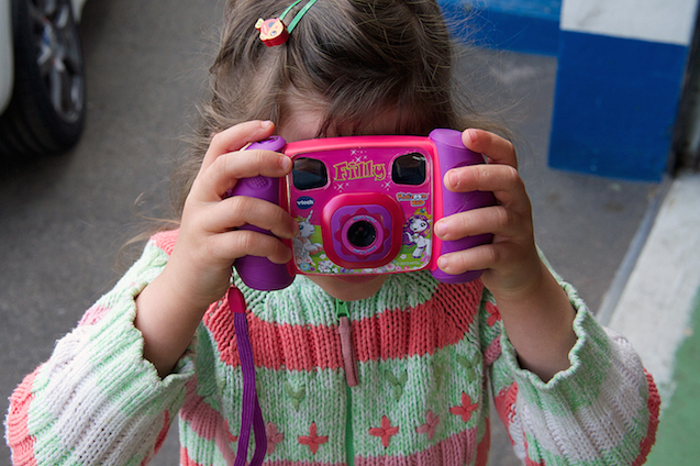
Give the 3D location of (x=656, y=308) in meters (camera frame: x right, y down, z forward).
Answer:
(1.03, 0.25, 2.79)

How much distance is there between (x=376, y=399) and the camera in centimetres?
118

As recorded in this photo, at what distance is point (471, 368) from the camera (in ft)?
3.96

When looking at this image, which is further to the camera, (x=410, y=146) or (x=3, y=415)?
(x=3, y=415)

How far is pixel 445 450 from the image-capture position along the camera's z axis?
122cm

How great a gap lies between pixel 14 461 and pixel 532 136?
117 inches

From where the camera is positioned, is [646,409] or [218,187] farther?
[646,409]

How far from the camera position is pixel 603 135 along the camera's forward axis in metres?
3.35

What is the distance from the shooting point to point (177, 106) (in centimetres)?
394

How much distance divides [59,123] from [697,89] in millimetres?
2610

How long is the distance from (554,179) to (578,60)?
508 millimetres

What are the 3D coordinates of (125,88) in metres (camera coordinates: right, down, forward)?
(-1.13, -0.73, 4.05)

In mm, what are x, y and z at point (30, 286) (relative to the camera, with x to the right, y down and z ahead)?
(-1191, 198, 2974)

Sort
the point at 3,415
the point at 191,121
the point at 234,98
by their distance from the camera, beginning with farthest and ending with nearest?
the point at 3,415 → the point at 191,121 → the point at 234,98

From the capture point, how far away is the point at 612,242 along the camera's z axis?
3.13 metres

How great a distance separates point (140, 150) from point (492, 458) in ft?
7.00

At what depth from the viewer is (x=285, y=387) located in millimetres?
1161

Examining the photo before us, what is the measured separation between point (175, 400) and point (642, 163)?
2.73 meters

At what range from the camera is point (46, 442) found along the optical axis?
1054 mm

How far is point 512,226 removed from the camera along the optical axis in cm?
97

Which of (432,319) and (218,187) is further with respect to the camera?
(432,319)

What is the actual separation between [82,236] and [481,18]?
6.96 feet

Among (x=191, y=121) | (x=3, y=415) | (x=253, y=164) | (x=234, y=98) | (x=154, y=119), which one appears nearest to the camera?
(x=253, y=164)
